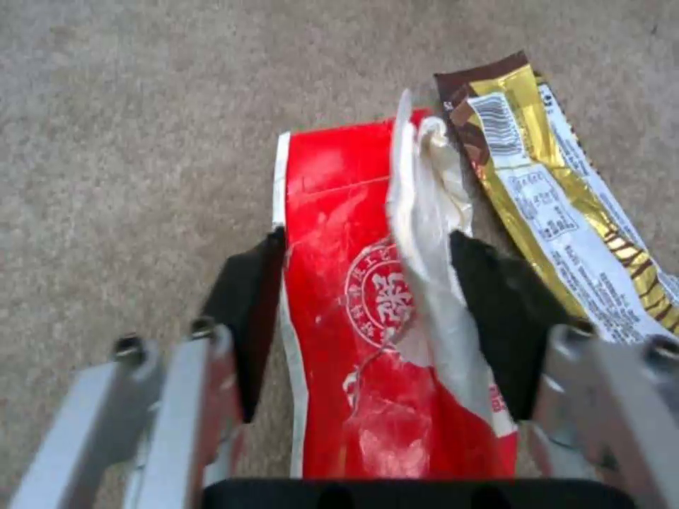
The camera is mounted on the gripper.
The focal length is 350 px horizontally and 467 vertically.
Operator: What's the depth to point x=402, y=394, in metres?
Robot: 0.113
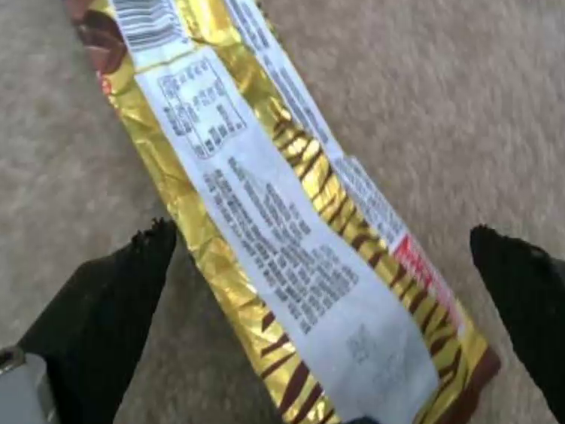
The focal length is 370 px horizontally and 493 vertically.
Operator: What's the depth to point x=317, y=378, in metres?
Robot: 0.107
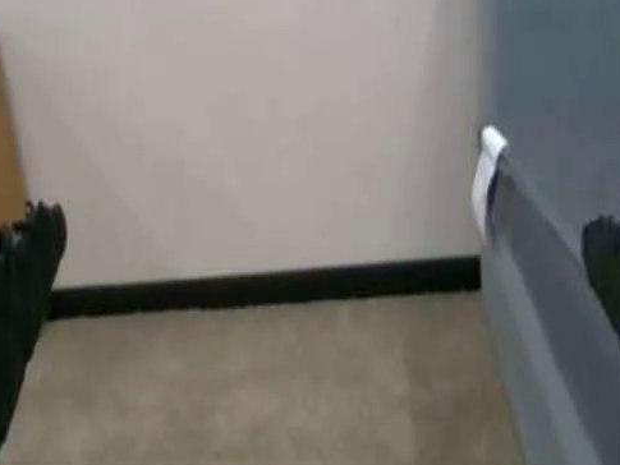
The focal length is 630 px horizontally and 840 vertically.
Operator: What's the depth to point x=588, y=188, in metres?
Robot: 0.545
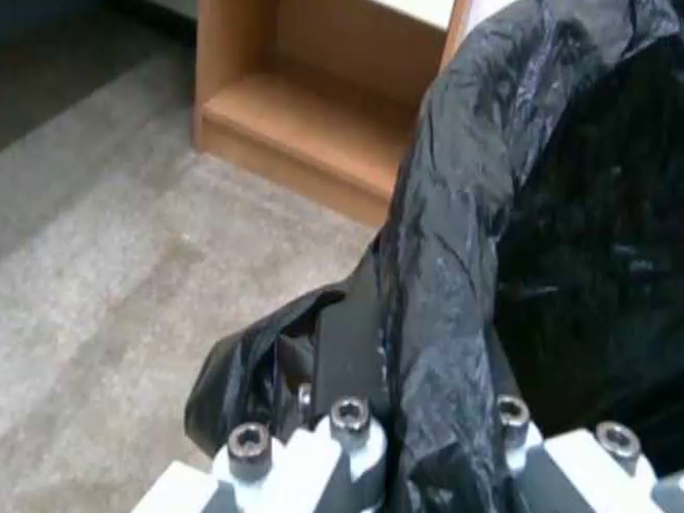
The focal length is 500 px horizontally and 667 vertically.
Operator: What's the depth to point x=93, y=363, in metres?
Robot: 0.573
